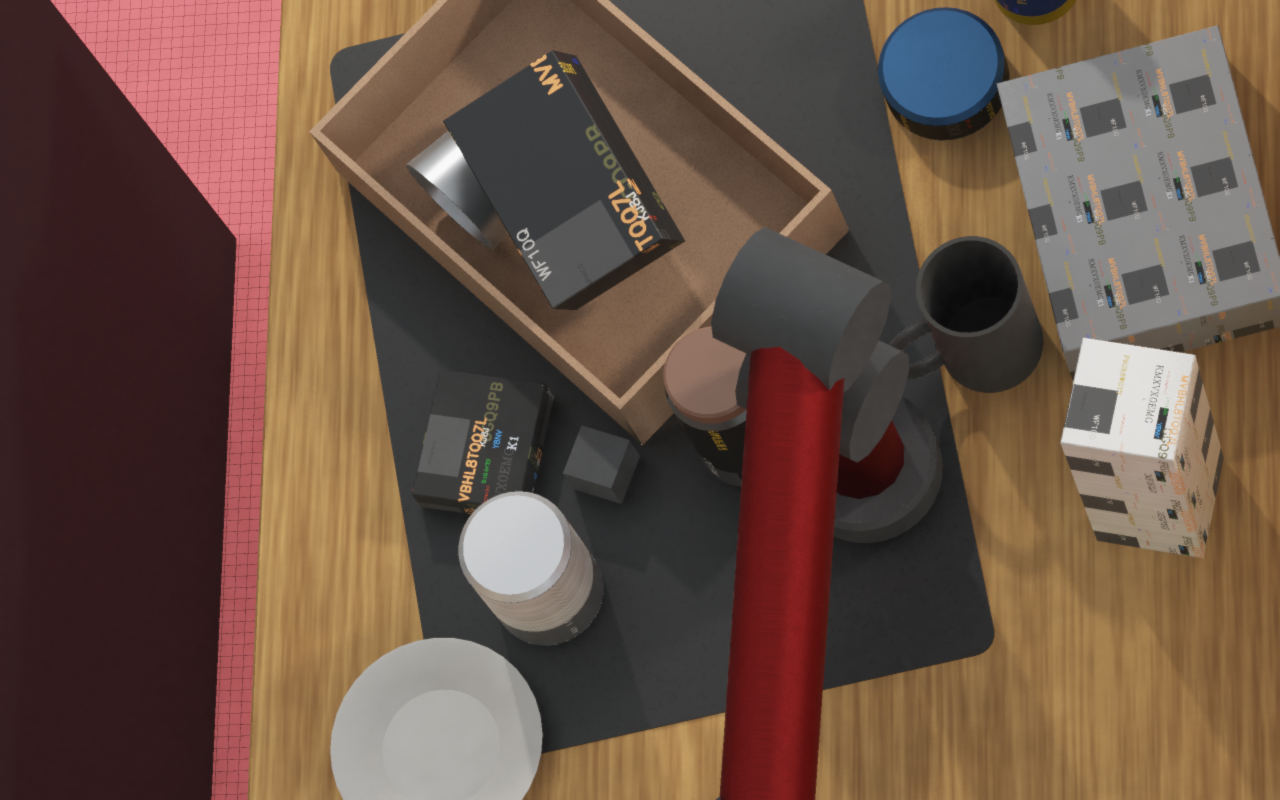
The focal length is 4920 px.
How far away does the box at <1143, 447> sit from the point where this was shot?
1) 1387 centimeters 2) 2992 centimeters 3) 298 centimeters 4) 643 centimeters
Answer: 3) 298 centimeters
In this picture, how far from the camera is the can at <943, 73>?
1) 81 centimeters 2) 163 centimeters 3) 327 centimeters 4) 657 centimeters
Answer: 3) 327 centimeters
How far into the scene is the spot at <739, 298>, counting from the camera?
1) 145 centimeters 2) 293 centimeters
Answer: 2) 293 centimeters
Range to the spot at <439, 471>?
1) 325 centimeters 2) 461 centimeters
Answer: 1) 325 centimeters
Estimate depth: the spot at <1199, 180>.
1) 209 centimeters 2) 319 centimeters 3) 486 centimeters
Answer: 2) 319 centimeters
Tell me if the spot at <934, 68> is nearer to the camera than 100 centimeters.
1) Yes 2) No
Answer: 2) No
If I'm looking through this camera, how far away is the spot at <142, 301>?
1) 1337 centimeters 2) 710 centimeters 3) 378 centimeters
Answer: 3) 378 centimeters
